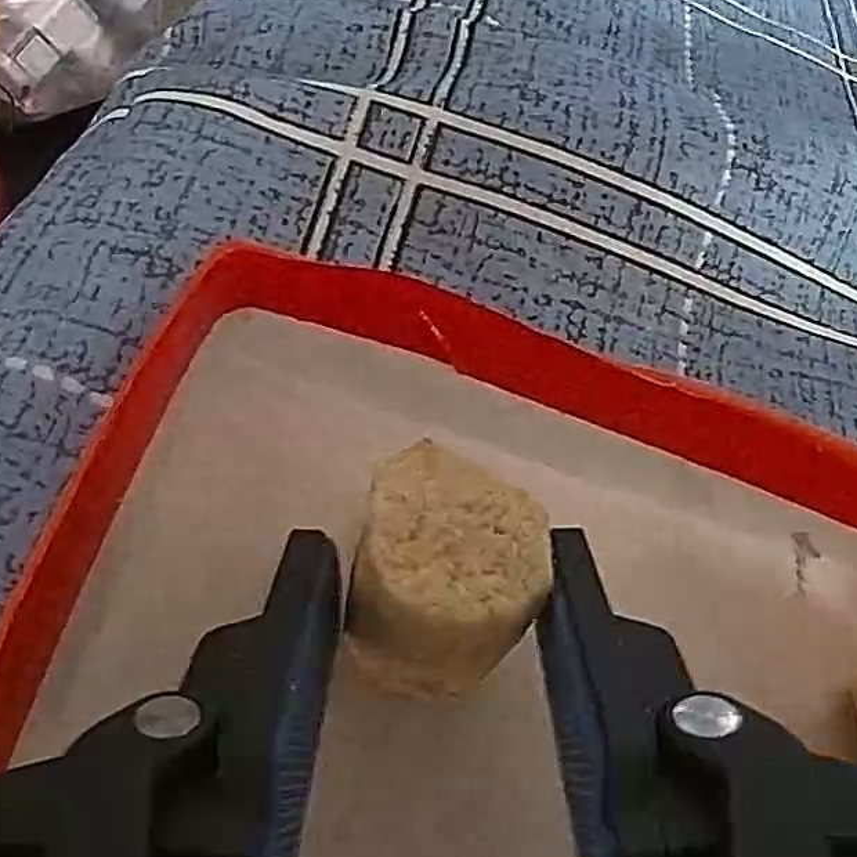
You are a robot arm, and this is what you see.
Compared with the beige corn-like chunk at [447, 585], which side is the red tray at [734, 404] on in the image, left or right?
right
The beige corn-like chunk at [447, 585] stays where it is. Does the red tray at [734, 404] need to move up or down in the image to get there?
down
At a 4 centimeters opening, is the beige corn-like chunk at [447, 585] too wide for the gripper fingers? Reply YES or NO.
NO
